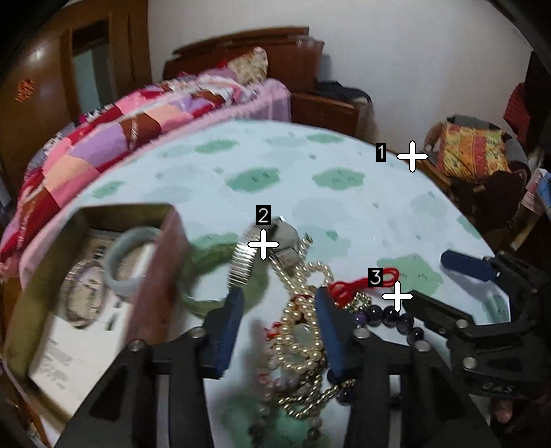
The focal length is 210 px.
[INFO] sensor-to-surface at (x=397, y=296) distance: 14.8 cm.
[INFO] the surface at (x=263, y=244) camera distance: 17.7 cm.
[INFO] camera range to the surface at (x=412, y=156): 147.0 cm.
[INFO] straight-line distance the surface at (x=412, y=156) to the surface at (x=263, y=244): 188.2 cm.
